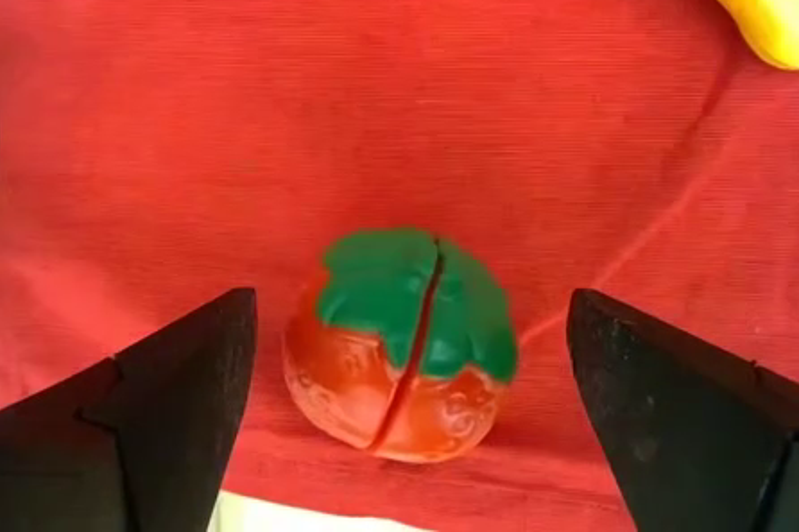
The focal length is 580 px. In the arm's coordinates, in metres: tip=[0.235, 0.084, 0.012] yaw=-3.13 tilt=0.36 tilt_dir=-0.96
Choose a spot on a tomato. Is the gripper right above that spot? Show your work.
Tomato: pixel (400, 348)
Where the gripper would land: (417, 317)
Gap right in the picture ≈ 0.000 m
Gap up in the picture ≈ 0.000 m
Picture right, in the arm's axes = (cos(yaw), sin(yaw)) = (cos(-3.13), sin(-3.13)) = (-1.000, -0.012)
Picture up, in the arm's axes = (-sin(yaw), cos(yaw)) = (0.012, -1.000)
Move = gap right × picture right + gap up × picture up = 0.000 × (-1.000, -0.012) + 0.000 × (0.012, -1.000) = (0.000, 0.000) m
Target = tip + move = (0.235, 0.084) + (0.000, 0.000) = (0.235, 0.084) m
Distance to move = √(0.000² + 0.000²) = 0.000 m
Lined up (within 0.02 m)? 0.000 < 0.02, so yes
